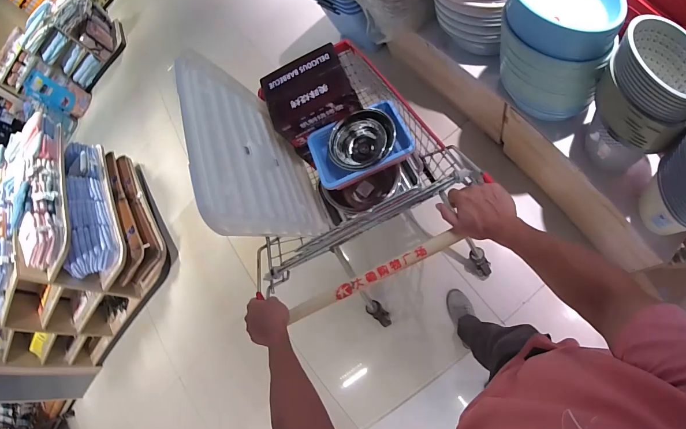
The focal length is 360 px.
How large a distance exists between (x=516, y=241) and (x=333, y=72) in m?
0.715

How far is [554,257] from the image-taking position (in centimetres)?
38.7

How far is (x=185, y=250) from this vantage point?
6.488 ft

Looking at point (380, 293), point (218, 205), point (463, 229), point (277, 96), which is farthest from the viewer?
point (380, 293)

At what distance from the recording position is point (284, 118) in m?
0.985

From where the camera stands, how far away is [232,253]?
1.879 meters

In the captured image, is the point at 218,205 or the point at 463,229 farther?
the point at 218,205

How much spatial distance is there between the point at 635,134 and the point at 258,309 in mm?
976

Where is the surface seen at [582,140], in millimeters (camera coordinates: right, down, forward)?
(810, -271, 994)

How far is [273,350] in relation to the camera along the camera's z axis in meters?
0.549

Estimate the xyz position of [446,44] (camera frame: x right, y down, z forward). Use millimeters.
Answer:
(391, -691, 1257)

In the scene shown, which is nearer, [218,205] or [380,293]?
[218,205]

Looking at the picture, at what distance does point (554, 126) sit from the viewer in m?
1.050

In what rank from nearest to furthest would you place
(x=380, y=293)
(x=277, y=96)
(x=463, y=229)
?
1. (x=463, y=229)
2. (x=277, y=96)
3. (x=380, y=293)

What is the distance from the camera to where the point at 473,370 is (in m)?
1.208

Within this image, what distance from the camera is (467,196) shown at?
0.545m

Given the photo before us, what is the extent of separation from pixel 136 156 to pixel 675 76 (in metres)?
3.314

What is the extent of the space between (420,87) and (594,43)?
3.574ft

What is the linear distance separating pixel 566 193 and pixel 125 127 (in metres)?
3.245

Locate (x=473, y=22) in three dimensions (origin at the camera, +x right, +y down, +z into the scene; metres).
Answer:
(0.447, -0.712, 1.093)

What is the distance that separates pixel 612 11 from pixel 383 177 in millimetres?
878

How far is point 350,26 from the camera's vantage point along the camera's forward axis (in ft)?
5.596

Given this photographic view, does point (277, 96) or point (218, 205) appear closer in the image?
point (218, 205)
